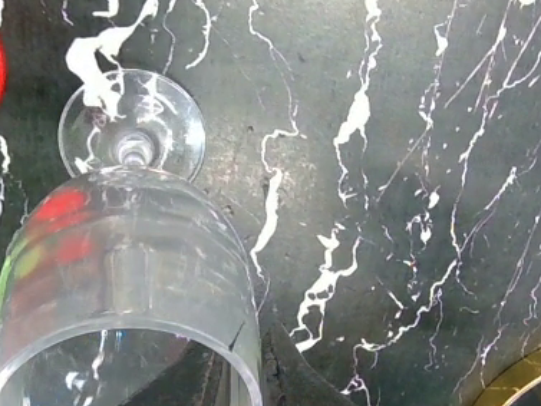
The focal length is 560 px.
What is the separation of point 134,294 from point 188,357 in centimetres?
1.9

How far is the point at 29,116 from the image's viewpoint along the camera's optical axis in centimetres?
25.9

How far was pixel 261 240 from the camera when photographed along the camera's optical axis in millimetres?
305

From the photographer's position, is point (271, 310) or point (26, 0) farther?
point (271, 310)

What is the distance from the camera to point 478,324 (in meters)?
0.357

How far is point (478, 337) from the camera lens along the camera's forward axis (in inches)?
14.26

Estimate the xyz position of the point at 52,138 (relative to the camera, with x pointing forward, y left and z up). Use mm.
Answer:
(264, 102, 30)

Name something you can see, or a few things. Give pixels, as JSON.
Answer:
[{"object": "clear wine glass", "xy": [121, 286]}]

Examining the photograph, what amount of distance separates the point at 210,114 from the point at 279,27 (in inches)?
1.97

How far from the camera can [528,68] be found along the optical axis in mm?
294

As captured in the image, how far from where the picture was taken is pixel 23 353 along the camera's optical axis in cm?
11.1

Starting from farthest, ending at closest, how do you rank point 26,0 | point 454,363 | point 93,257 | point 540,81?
1. point 454,363
2. point 540,81
3. point 26,0
4. point 93,257

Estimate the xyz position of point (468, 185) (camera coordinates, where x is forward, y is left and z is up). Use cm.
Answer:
(31.5, -10.9, 0.9)

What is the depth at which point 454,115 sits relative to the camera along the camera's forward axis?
29.6 centimetres

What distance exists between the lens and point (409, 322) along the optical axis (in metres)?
0.346

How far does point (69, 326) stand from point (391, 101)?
0.216 m

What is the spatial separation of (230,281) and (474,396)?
0.310 m

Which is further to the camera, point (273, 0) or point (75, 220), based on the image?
point (273, 0)
